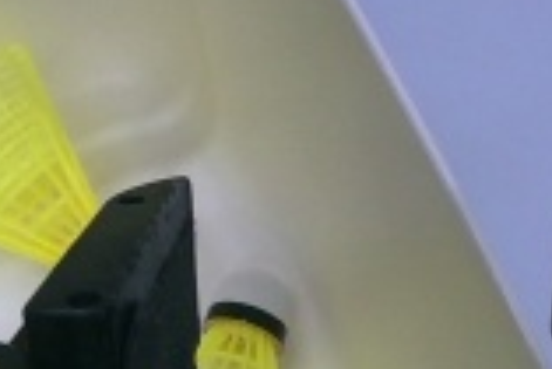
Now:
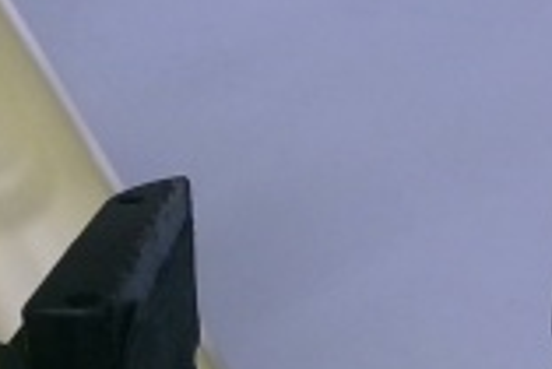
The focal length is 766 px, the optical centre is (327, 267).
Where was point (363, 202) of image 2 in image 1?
[506, 167]
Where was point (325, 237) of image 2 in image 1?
[467, 198]
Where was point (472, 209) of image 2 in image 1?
out of view
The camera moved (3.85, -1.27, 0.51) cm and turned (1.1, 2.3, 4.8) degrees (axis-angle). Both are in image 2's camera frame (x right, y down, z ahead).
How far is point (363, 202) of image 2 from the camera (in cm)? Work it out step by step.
In image 1: (506, 167)
Lens distortion: small
Without the rotation = (506, 167) rotated by (-1.1, -2.3, -4.8) degrees = (465, 169)
Parallax in x = 465 - 363 = 102 px
Pixels from centre = 465 - 327 = 138 px
Depth = (focal length × move right - pixels from centre × move ahead) / parallax = (766 × 3.85 - 138 × 0.51) / 102 = (2949.1 - 70.38) / 102 = 2878.72 / 102 = 28.2 cm
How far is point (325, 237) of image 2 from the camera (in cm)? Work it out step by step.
In image 1: (467, 198)
Lens distortion: small
Without the rotation = (467, 198) rotated by (-1.1, -2.3, -4.8) degrees = (430, 203)
Parallax in x = 430 - 325 = 105 px
Pixels from centre = 430 - 327 = 103 px
Depth = (focal length × move right - pixels from centre × move ahead) / parallax = (766 × 3.85 - 103 × 0.51) / 105 = (2949.1 - 52.53) / 105 = 2896.57 / 105 = 27.6 cm
